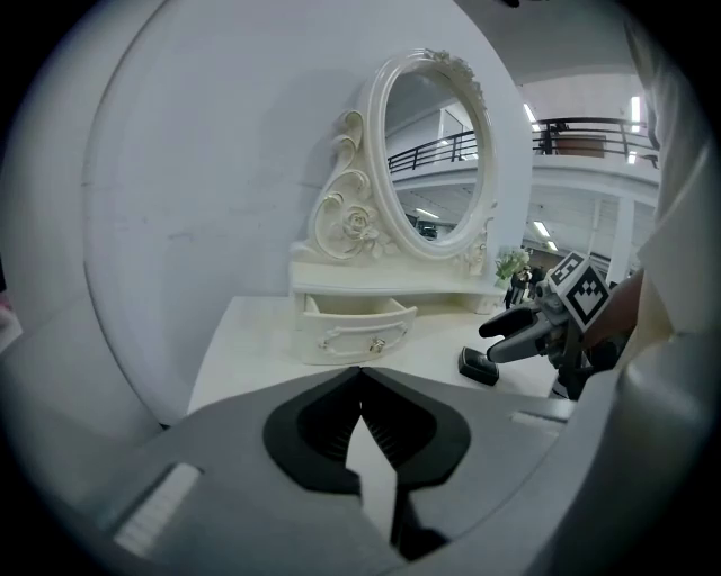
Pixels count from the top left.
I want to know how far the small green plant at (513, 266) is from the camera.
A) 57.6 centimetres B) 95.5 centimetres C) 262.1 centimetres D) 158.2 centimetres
A
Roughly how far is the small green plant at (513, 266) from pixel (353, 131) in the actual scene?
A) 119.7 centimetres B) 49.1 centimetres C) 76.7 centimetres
C
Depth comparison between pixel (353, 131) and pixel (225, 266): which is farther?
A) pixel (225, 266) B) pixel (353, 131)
A
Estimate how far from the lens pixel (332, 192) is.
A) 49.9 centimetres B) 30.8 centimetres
B
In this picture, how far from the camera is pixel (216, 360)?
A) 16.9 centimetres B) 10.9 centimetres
A
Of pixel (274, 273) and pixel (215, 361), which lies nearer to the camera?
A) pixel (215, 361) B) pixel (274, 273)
A
